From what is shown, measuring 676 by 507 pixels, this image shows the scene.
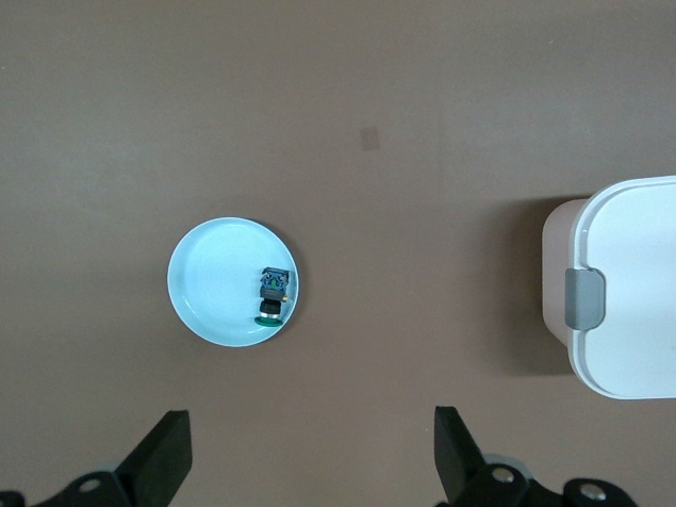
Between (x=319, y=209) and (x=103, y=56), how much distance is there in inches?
14.01

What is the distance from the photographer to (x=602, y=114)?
0.541 m

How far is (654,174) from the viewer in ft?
1.799

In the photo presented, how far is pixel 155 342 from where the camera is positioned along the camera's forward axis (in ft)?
1.996

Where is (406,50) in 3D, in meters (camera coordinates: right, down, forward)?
(0.089, -0.266, 0.541)

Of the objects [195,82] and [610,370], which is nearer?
[610,370]

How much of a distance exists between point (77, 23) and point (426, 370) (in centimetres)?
67.5

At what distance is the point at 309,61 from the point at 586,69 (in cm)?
36.3

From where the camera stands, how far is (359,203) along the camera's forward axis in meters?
0.570

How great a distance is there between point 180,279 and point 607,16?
0.665 metres

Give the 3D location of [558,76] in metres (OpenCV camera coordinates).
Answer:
(0.289, -0.232, 0.538)

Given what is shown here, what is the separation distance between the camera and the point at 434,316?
1.923 feet

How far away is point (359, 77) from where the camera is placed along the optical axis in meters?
0.548

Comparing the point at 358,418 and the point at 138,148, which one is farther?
the point at 358,418

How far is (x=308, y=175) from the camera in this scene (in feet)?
1.861

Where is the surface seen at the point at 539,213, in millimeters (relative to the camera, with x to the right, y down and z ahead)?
(275, -55, 561)

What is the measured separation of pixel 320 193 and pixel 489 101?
254mm

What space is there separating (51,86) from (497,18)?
60.4 centimetres

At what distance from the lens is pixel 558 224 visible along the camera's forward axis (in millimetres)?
486

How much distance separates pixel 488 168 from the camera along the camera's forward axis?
55.6cm
